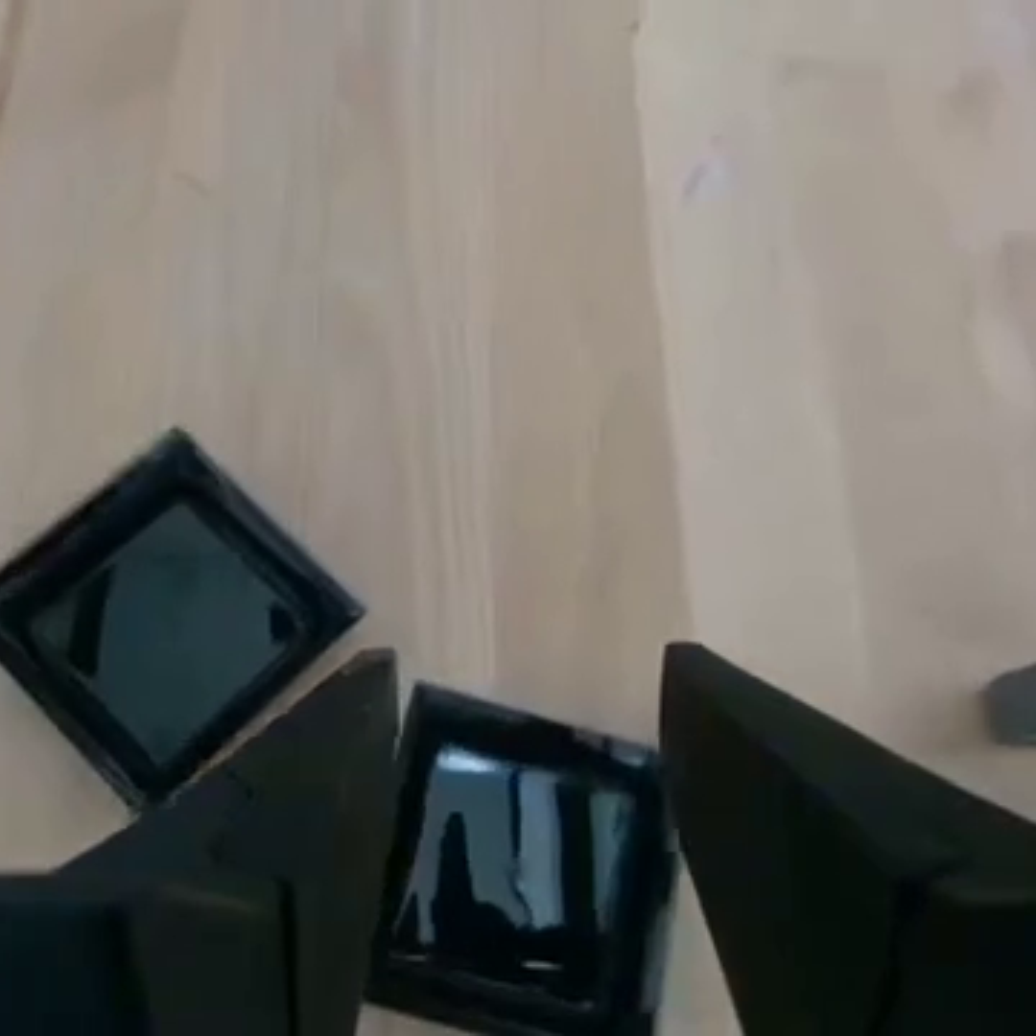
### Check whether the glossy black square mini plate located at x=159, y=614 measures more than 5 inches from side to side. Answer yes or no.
no

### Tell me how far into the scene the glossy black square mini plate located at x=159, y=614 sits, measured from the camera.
approximately 8.2 inches

